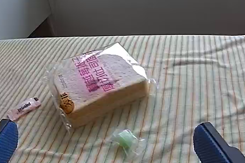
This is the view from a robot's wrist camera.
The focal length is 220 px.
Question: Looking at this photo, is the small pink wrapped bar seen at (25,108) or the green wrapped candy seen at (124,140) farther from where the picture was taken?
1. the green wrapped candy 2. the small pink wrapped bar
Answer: 2. the small pink wrapped bar

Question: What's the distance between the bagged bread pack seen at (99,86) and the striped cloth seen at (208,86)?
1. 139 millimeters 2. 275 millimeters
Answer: 1. 139 millimeters

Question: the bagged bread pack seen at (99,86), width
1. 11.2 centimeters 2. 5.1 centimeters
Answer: 1. 11.2 centimeters

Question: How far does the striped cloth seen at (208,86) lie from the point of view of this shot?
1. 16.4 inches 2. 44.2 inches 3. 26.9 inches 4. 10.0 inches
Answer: 4. 10.0 inches

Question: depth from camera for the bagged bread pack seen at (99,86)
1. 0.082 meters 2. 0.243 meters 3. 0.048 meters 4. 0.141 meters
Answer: 2. 0.243 meters

